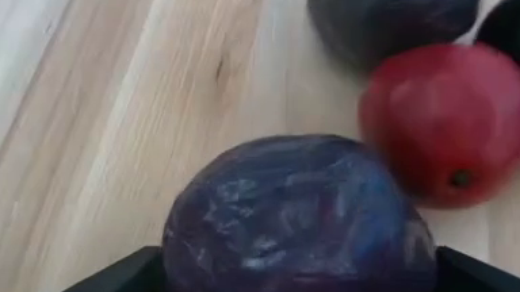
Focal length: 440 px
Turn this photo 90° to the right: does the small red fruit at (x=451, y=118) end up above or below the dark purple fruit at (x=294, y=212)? below
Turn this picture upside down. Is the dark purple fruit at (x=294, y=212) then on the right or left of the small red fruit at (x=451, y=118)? right
